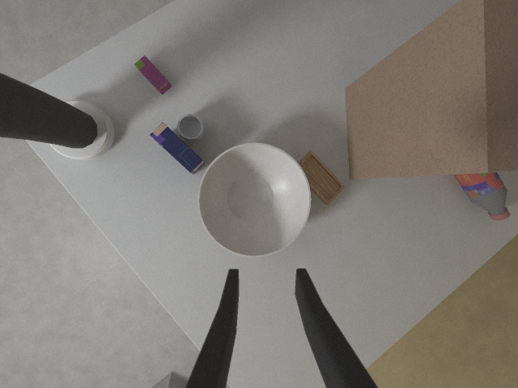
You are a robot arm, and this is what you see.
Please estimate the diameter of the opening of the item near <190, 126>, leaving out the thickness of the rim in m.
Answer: Roughly 0.034 m.
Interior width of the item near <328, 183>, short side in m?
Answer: Roughly 0.038 m.
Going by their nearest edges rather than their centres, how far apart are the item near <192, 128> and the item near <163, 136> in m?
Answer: Roughly 0.006 m.
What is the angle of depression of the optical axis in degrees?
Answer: Roughly 80°.
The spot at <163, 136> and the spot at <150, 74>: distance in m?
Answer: Roughly 0.115 m.
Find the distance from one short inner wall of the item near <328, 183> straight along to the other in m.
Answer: Roughly 0.084 m.
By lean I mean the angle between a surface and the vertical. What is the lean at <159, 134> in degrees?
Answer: Roughly 90°.
